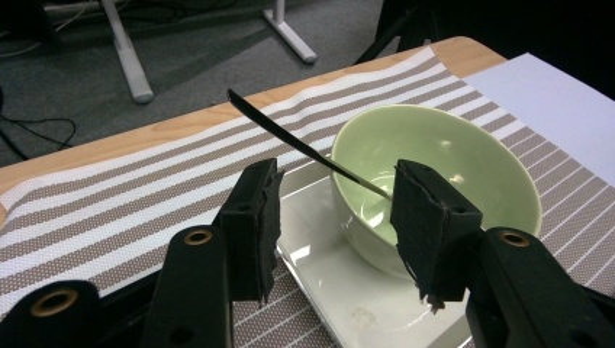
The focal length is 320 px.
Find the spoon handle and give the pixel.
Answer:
(290, 138)

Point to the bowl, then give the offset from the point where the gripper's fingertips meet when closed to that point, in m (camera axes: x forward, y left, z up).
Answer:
(490, 177), offset (0.095, -0.112, 0.005)

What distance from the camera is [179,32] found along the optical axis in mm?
1510

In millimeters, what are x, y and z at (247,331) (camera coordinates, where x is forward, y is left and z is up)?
(182, 35, -91)

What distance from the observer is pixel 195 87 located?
1.272 m

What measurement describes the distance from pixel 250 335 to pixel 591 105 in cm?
44.7

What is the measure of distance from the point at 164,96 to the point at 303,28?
2.719 feet

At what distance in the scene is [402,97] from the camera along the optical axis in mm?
337

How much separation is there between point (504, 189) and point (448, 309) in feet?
0.277

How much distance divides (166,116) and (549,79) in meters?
1.130

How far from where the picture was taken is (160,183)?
24.0 cm

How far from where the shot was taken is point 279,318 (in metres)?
0.188

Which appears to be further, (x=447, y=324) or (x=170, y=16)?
(x=170, y=16)

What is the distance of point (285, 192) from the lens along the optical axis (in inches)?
9.43

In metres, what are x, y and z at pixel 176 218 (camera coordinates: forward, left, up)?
(0.222, 0.093, -0.031)

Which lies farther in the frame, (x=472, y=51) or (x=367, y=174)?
(x=472, y=51)

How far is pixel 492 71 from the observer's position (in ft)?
1.285

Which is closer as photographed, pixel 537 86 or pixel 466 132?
pixel 466 132

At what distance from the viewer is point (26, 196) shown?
0.225 m
